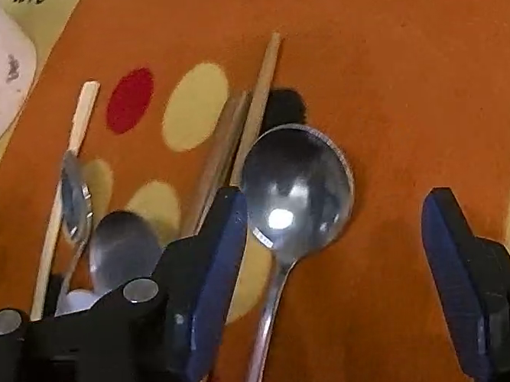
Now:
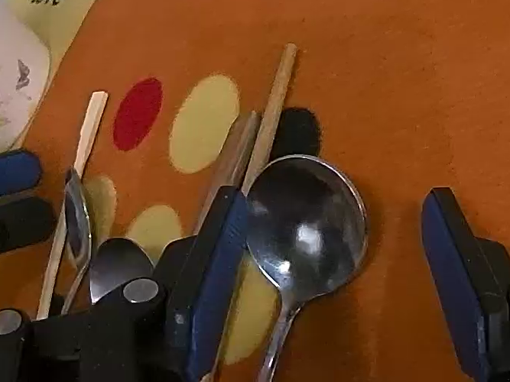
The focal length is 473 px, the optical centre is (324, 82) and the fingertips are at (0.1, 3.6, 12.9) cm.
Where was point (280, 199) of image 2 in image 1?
[272, 164]
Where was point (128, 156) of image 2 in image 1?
[122, 138]
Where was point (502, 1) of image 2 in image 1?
out of view
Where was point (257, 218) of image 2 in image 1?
[251, 188]
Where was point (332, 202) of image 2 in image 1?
[320, 163]
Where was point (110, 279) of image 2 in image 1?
[111, 247]
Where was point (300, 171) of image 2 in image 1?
[289, 138]
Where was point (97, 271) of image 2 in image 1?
[97, 242]
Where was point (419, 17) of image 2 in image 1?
[393, 8]
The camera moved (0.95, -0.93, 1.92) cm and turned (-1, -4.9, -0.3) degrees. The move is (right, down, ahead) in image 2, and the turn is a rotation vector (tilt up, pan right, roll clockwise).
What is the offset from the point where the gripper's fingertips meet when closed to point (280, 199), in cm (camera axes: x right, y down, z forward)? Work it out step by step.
In image 1: (272, 164)
Lens distortion: small
With the camera's turn undone = (272, 164) rotated by (1, 4.9, 0.3) degrees = (312, 155)
Shift in y = 155 - 199 = -44 px
Pixels from centre = 155 - 82 = 73 px
Depth = (focal length * move down - pixels from centre * move ahead) / shift = (473 * (-0.93) - 73 * 1.92) / (-44) = (-439.89 - 140.16) / (-44) = -580.05 / (-44) = 13.2 cm
Right of the camera = (x - centre x) * depth / focal length = (280 - 324) * 13.2 / 473 = -1.2 cm
Down from the camera = (y - centre y) * depth / focal length = (199 - 82) * 13.2 / 473 = 3.3 cm
Offset = (right, down, depth) - fingertips = (-1.2, 3.3, 13.2) - (0.1, 3.6, 12.9) = (-1.3, -0.3, 0.3) cm
Between the fingers? yes
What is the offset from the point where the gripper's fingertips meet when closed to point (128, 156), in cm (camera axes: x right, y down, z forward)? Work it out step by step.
In image 1: (122, 138)
Lens distortion: significant, but it mostly cancels in the depth
With the camera's turn undone = (122, 138) rotated by (1, 4.9, 0.3) degrees = (168, 127)
Shift in x = 168 - 128 = 40 px
Pixels from centre = 168 - 324 = -156 px
Depth = (focal length * move right - pixels from centre * move ahead) / shift = (473 * 0.95 - (-156) * 1.92) / 40 = (449.35 - (-299.52)) / 40 = 748.87 / 40 = 18.7 cm
Right of the camera ~ -8.4 cm
Down from the camera ~ 3.2 cm
Offset = (right, down, depth) - fingertips = (-8.4, 3.2, 18.7) - (0.1, 3.6, 12.9) = (-8.5, -0.4, 5.8) cm
Between the fingers? no
